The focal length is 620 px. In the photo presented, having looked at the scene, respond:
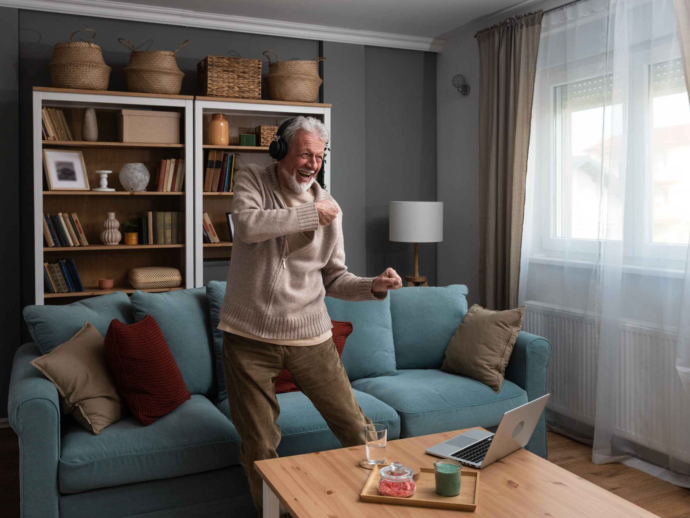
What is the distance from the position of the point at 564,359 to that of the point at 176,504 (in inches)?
90.9

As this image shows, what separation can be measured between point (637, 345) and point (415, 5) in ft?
7.99

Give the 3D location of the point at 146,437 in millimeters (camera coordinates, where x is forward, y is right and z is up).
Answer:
(2184, -694, -626)

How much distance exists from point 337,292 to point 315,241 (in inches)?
9.6

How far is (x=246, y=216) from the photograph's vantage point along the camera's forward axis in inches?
73.9

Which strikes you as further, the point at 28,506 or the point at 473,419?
the point at 473,419

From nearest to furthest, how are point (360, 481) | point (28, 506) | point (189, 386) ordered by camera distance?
point (360, 481) < point (28, 506) < point (189, 386)

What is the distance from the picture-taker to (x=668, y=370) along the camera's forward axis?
2.90 metres

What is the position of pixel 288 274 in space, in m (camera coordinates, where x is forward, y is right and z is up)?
(1.99, -0.18, -0.05)

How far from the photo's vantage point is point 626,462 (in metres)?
3.12

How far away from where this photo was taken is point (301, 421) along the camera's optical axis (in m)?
2.37

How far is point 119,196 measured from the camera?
13.2 feet

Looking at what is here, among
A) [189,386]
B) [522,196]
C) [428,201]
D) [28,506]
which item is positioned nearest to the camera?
[28,506]

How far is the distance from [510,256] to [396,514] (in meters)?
2.60

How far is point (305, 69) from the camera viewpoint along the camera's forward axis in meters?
4.06

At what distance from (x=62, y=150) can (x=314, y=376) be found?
101 inches

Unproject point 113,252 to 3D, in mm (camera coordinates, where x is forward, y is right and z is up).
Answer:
(4061, -1504, 39)

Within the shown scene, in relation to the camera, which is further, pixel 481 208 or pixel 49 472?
pixel 481 208

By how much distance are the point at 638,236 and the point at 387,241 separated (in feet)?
6.73

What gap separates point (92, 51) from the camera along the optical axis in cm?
360

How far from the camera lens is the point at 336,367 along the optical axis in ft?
6.92

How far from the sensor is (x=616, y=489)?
111 inches

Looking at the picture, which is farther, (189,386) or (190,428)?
(189,386)
